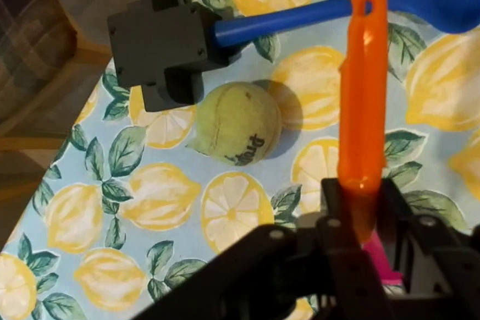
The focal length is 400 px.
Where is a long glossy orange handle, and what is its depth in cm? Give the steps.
Location: (364, 67)
Endpoints: (340, 105), (385, 107)
Span in pixels = √((385 − 340)² + (107 − 105)²) = 45 px
Physical span ≈ 1.6 cm
Depth = focal length × physical span ÷ span in pixels = 400 × 1.6 ÷ 45 = 14.2 cm
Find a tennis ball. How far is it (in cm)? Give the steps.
Location: (239, 119)
Endpoints: (197, 110), (279, 135)
Span in pixels = √((279 − 197)² + (135 − 110)²) = 86 px
Physical span ≈ 6.4 cm
Depth = focal length × physical span ÷ span in pixels = 400 × 6.4 ÷ 86 = 29.8 cm
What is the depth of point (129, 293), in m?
0.41
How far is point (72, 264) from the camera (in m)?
0.42
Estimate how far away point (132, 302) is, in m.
0.40
